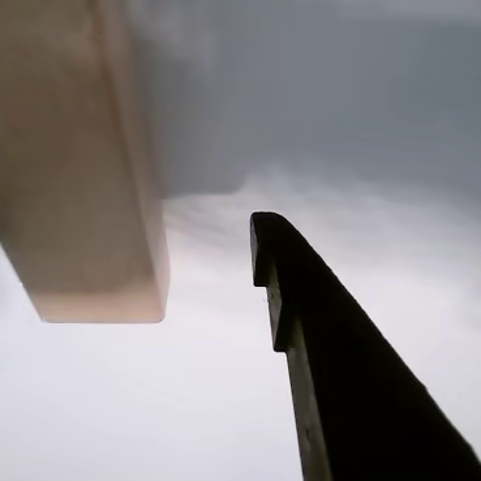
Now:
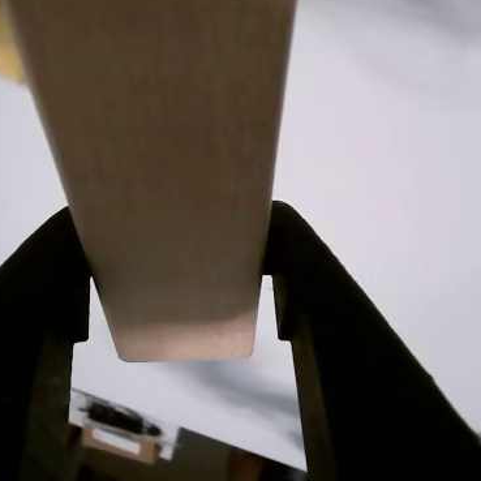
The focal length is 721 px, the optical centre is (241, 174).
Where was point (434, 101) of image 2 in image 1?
[191, 338]
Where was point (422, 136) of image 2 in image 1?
[195, 374]
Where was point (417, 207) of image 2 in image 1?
[228, 432]
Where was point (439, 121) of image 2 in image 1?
[210, 357]
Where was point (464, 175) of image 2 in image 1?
[270, 398]
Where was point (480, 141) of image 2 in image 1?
[274, 366]
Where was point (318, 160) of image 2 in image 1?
[87, 411]
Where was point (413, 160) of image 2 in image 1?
[197, 397]
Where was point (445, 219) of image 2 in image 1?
[268, 436]
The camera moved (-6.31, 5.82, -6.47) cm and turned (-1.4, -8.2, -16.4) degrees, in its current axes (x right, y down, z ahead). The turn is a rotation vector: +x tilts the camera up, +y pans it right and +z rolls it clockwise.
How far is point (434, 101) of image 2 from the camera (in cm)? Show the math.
Same point in image 1: (191, 338)
Lens distortion: too large to triangulate
Depth by eye ≈ 23.3 cm
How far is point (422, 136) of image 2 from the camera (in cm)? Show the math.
Same point in image 1: (195, 374)
Lens distortion: too large to triangulate
Depth by eye ≈ 24.4 cm
